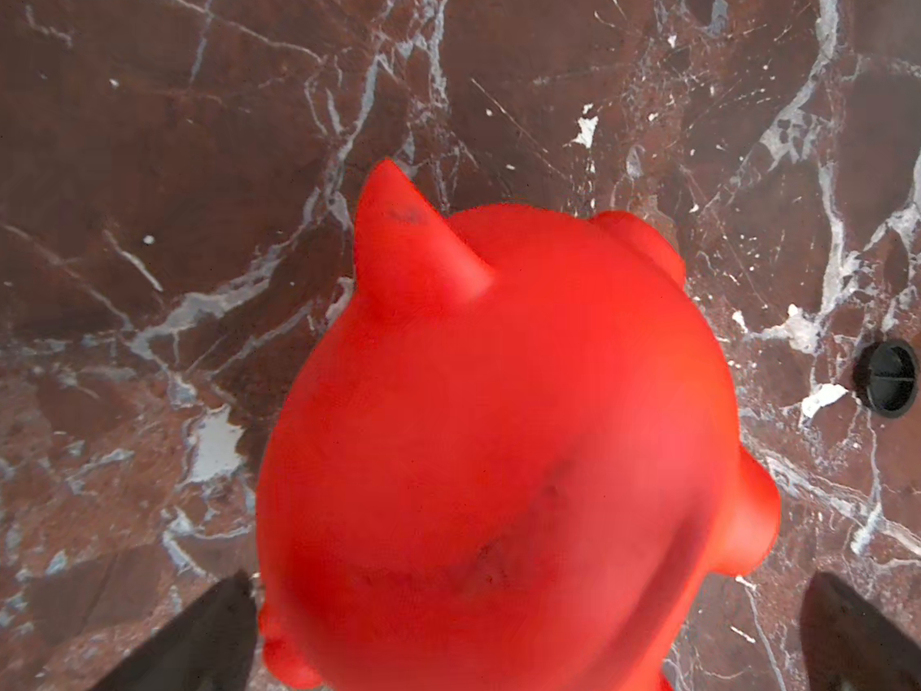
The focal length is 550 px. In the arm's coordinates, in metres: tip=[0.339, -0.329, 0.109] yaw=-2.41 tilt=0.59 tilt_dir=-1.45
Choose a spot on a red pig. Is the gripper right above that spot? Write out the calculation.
Red pig: at (509, 441)
Where the gripper would land: (524, 604)
Error right in the image ≈ -0.002 m
Error up in the image ≈ 0.026 m
Image right, in the arm's axes = (cos(yaw), sin(yaw)) = (cos(-2.41), sin(-2.41)) = (-0.744, -0.668)
Image up, in the arm's axes = (-sin(yaw), cos(yaw)) = (0.668, -0.744)
Move = error right * image right + error up * image up = -0.002 * (-0.744, -0.668) + 0.026 * (0.668, -0.744) = (0.019, -0.018) m
Goal = tip + move = (0.339, -0.329) + (0.019, -0.018) = (0.358, -0.347) m
Length of the move = sqrt(0.019^2 + (-0.018)^2) = 0.026 m
Lined up (within 0.02 m)? 0.026 >= 0.02, so no
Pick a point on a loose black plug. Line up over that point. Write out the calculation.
Loose black plug: at (888, 376)
Where the gripper would land: (524, 604)
Error right in the image ≈ 0.218 m
Error up in the image ≈ 0.014 m
Image right, in the arm's axes = (cos(yaw), sin(yaw)) = (cos(-2.41), sin(-2.41)) = (-0.744, -0.668)
Image up, in the arm's axes = (-sin(yaw), cos(yaw)) = (0.668, -0.744)
Move = error right * image right + error up * image up = 0.218 * (-0.744, -0.668) + 0.014 * (0.668, -0.744) = (-0.153, -0.156) m
Goal = tip + move = (0.339, -0.329) + (-0.153, -0.156) = (0.186, -0.485) m
Length of the move = sqrt((-0.153)^2 + (-0.156)^2) = 0.219 m
Lined up before moving (within 0.02 m)? 0.219 >= 0.02, so no
